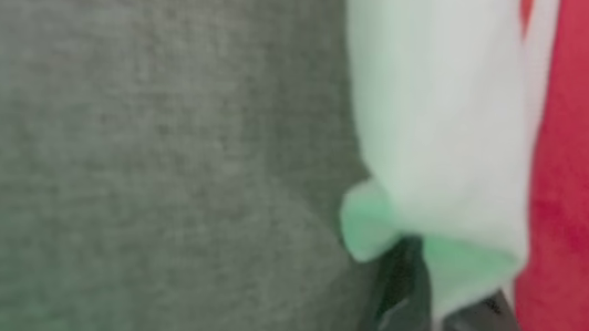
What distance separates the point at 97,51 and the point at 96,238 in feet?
0.074

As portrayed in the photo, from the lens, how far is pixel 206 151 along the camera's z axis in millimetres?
78

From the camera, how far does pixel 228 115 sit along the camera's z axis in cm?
7.9

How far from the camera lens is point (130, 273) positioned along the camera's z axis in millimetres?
75

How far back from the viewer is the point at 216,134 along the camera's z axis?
78 mm

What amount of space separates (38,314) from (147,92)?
29mm

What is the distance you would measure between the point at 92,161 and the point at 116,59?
0.042 feet

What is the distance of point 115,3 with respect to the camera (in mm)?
73

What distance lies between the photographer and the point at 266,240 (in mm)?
83

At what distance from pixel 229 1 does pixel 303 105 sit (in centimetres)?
1.8

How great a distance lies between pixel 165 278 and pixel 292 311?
1.9 centimetres

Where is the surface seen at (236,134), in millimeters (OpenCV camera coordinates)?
(-8, -4, 80)

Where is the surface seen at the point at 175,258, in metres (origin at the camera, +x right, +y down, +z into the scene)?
(-0.015, 0.012, 0.077)

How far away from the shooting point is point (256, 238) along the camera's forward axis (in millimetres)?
82

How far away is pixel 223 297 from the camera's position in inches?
3.17

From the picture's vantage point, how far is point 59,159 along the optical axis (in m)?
0.072

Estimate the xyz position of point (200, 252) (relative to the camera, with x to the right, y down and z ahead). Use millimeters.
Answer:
(-12, 12, 79)
